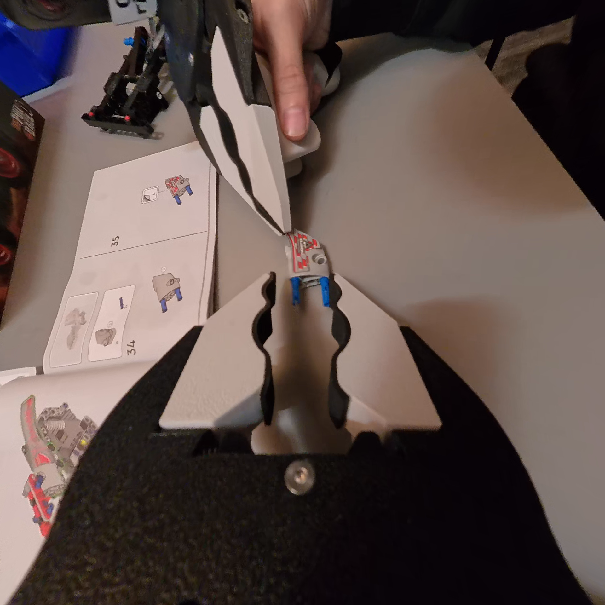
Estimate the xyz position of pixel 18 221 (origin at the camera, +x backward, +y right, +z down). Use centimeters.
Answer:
(-24.0, -26.8, -7.6)

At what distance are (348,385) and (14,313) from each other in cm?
28.3

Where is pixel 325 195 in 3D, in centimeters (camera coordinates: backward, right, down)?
(-18.5, 1.7, -7.8)

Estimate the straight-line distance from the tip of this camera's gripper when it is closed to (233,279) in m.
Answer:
0.06

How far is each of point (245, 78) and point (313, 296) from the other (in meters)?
0.12

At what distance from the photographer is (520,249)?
14.6 cm

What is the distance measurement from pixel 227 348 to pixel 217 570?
2.14 inches

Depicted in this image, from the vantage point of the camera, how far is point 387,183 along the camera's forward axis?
0.584 ft

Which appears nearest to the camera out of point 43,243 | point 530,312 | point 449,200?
point 530,312

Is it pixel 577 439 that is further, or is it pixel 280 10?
pixel 280 10

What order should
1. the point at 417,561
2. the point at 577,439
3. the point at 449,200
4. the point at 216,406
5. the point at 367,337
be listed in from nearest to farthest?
1. the point at 417,561
2. the point at 216,406
3. the point at 367,337
4. the point at 577,439
5. the point at 449,200

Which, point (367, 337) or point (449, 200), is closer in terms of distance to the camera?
point (367, 337)

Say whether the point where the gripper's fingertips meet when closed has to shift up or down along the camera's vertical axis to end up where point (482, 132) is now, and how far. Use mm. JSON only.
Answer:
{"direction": "up", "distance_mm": 103}

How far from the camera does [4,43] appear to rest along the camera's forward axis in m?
0.27

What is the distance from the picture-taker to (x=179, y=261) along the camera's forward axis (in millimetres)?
190

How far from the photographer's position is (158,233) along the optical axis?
20.5 cm

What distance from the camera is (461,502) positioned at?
4.7 centimetres

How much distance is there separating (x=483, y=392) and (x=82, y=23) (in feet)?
0.96

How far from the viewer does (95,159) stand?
25.3 centimetres

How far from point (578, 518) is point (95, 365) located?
27.1 cm

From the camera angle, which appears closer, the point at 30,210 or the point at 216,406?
the point at 216,406

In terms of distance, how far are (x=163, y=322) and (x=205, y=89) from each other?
0.15 meters

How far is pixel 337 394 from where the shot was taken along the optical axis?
0.07 m

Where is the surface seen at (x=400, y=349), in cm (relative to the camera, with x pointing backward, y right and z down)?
(-8.5, 3.3, 1.6)

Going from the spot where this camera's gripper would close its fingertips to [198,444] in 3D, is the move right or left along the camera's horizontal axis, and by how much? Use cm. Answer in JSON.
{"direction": "left", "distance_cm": 2.4}

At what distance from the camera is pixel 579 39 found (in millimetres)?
162

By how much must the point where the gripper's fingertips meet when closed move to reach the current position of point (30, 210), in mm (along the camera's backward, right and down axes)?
(-95, -266, -75)
